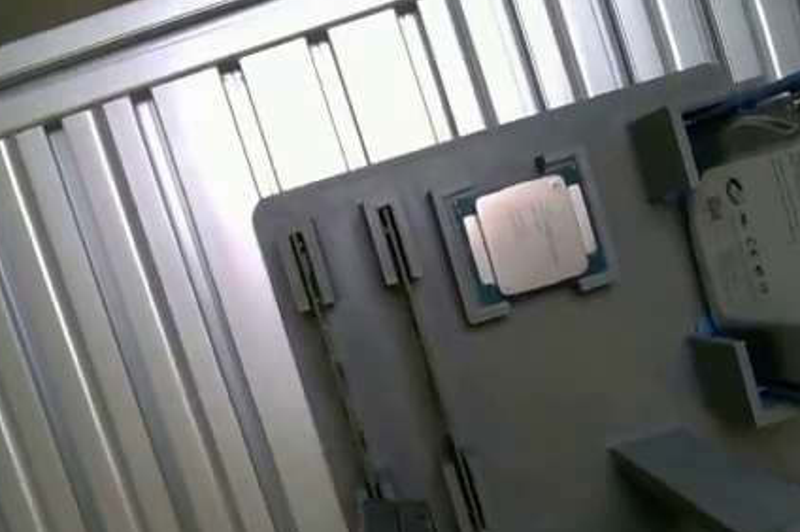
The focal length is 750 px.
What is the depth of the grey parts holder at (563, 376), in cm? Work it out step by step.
True size: about 16.8 cm
Edges: (319, 430), (701, 315)
Apparent size = sqrt((701 - 319)^2 + (430 - 315)^2) = 399 px
Depth = focal length * true size / apparent size = 750 * 16.8 / 399 = 31.6 cm
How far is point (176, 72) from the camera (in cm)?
31.8
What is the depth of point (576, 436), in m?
0.314
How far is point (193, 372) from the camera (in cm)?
32.3
